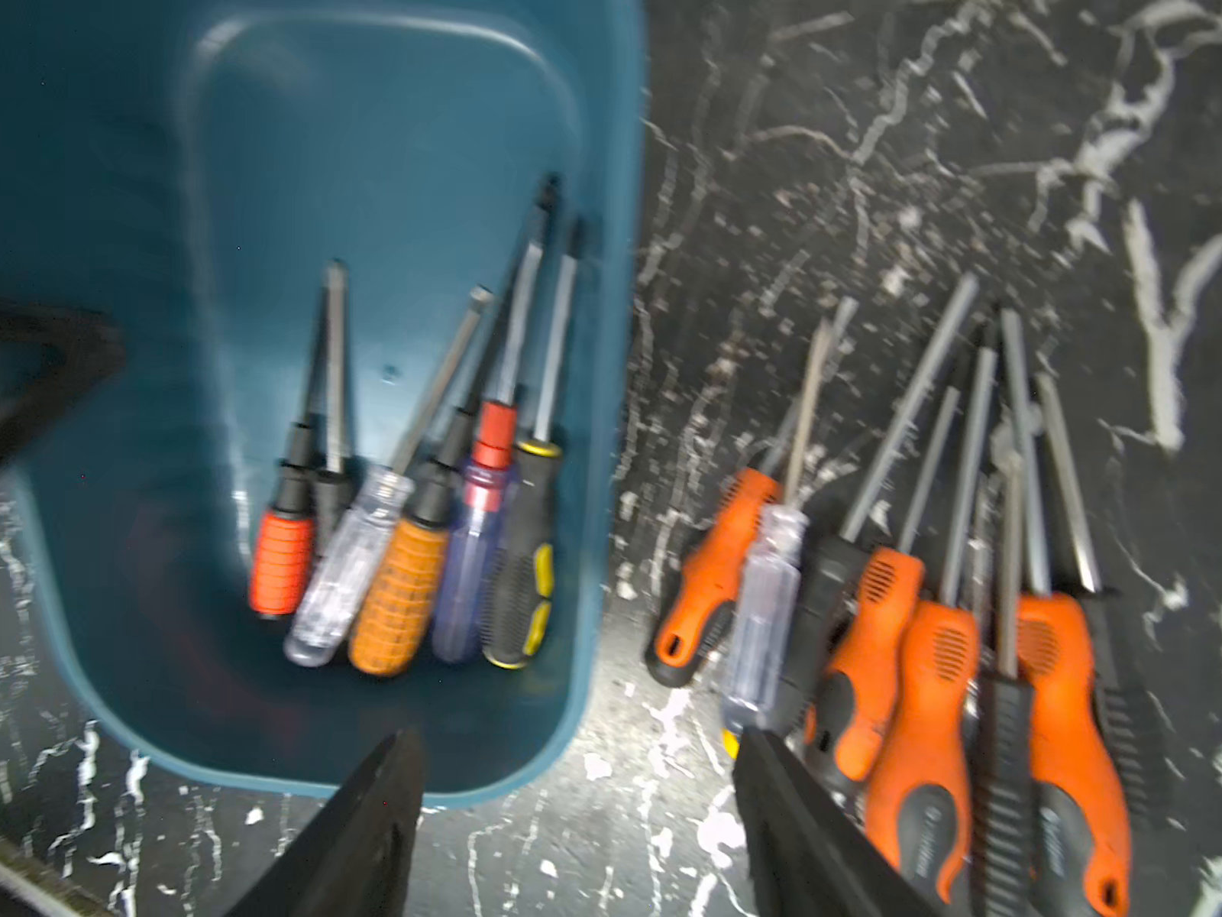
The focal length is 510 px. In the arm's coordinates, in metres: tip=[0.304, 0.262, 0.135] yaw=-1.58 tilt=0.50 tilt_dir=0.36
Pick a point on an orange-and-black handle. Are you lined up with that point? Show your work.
Orange-and-black handle: pixel (691, 628)
Going straight down, the gripper lands at: (643, 593)
Error right in the picture ~ 0.020 m
Error up in the picture ~ -0.005 m
Picture right, in the arm's axes = (cos(yaw), sin(yaw)) = (cos(-1.58), sin(-1.58)) = (-0.009, -1.000)
Picture up, in the arm's axes = (-sin(yaw), cos(yaw)) = (1.000, -0.009)
Move = error right * picture right + error up * picture up = 0.020 * (-0.009, -1.000) + (-0.005) * (1.000, -0.009) = (-0.005, -0.020) m
New position = tip + move = (0.304, 0.262) + (-0.005, -0.020) = (0.299, 0.242) m
Length of the move = sqrt((-0.005)**2 + (-0.020)**2) = 0.021 m
Lined up (within 0.02 m)? 0.021 >= 0.02, so no
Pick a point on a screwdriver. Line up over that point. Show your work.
Screwdriver: pixel (488, 469)
Going straight down, the gripper lands at: (643, 593)
Error right in the picture ~ -0.054 m
Error up in the picture ~ 0.049 m
Picture right, in the arm's axes = (cos(yaw), sin(yaw)) = (cos(-1.58), sin(-1.58)) = (-0.009, -1.000)
Picture up, in the arm's axes = (-sin(yaw), cos(yaw)) = (1.000, -0.009)
Move = error right * picture right + error up * picture up = -0.054 * (-0.009, -1.000) + 0.049 * (1.000, -0.009) = (0.049, 0.054) m
New position = tip + move = (0.304, 0.262) + (0.049, 0.054) = (0.353, 0.316) m
Length of the move = sqrt(0.049**2 + 0.054**2) = 0.073 m
Lined up to begin with (within 0.02 m)? 0.073 >= 0.02, so no
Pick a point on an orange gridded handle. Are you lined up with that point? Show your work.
Orange gridded handle: pixel (284, 539)
Going straight down, the gripper lands at: (643, 593)
Error right in the picture ~ -0.134 m
Error up in the picture ~ 0.023 m
Picture right, in the arm's axes = (cos(yaw), sin(yaw)) = (cos(-1.58), sin(-1.58)) = (-0.009, -1.000)
Picture up, in the arm's axes = (-sin(yaw), cos(yaw)) = (1.000, -0.009)
Move = error right * picture right + error up * picture up = -0.134 * (-0.009, -1.000) + 0.023 * (1.000, -0.009) = (0.024, 0.134) m
New position = tip + move = (0.304, 0.262) + (0.024, 0.134) = (0.328, 0.396) m
Length of the move = sqrt(0.024**2 + 0.134**2) = 0.136 m
Lined up (within 0.02 m)? 0.136 >= 0.02, so no
